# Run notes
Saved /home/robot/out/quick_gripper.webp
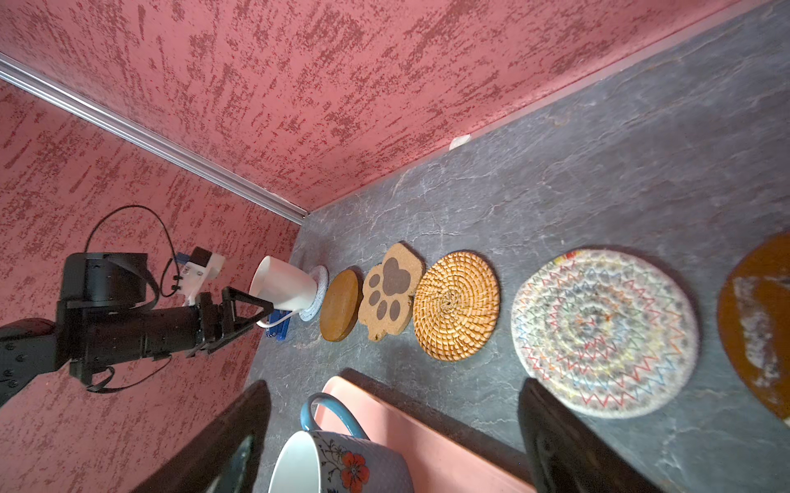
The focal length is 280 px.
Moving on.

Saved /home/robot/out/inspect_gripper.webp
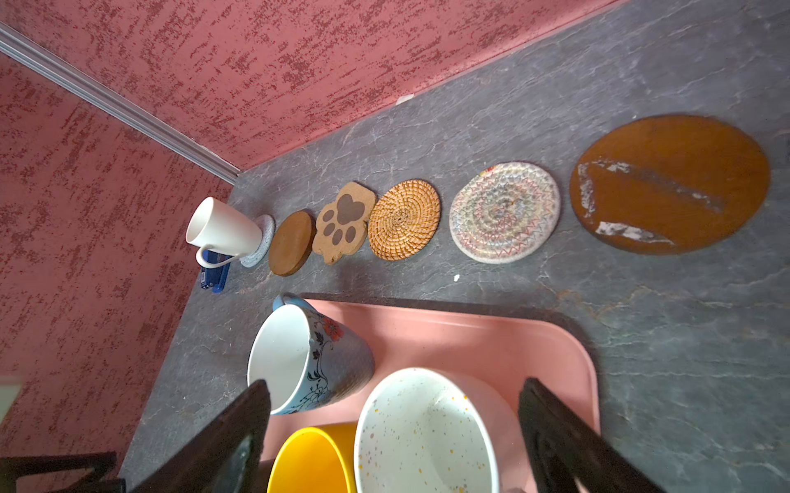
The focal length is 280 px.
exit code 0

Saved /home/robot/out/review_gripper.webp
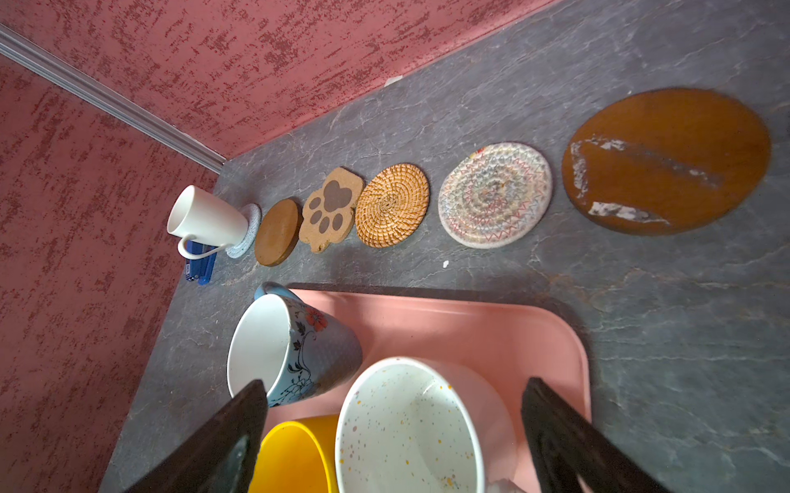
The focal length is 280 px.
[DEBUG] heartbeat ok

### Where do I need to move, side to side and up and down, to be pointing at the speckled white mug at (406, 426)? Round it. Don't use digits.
right two centimetres, down fourteen centimetres

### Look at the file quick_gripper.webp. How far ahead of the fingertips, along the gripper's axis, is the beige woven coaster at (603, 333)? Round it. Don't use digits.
seven centimetres

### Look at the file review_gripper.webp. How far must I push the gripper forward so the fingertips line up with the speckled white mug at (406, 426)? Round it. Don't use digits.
seven centimetres

